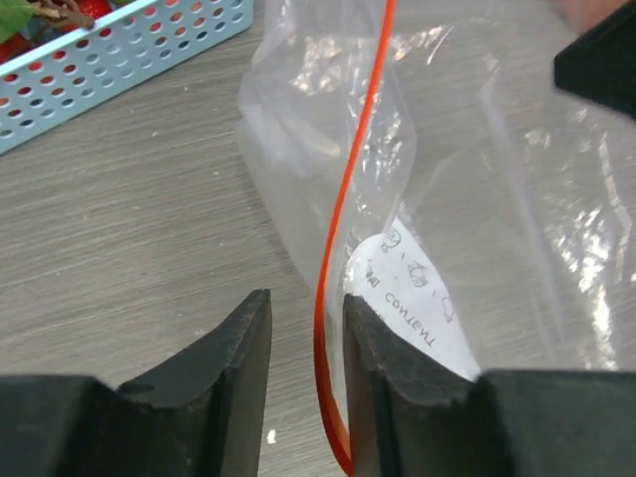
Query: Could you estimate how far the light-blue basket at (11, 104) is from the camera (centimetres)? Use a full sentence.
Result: The z-distance from the camera to the light-blue basket is 27.9 cm.
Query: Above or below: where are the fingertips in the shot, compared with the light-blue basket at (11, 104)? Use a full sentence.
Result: The fingertips appear below the light-blue basket at (11, 104) in the shot.
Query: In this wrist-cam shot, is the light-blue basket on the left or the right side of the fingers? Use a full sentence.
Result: In this image, the light-blue basket sits on the gripper's left.
